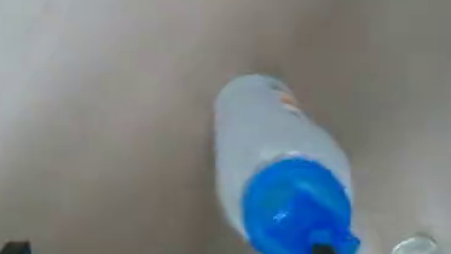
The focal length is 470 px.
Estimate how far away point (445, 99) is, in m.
0.506
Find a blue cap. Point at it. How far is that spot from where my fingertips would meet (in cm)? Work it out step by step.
Where the fingertips would meet: pixel (173, 250), depth ≈ 15.6 cm
Blue cap: pixel (296, 207), depth ≈ 24.7 cm
Forward = object depth - fingertip depth = 24.7 - 15.6 = 9.1 cm
Right of the fingertips ≈ 6.0 cm
Down from the fingertips ≈ 0.7 cm
Distance = √(forward² + right² + down²) = √(9.1² + 6.0² + 0.7²) = 10.9 cm
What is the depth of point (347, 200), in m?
0.254
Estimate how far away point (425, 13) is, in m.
0.488
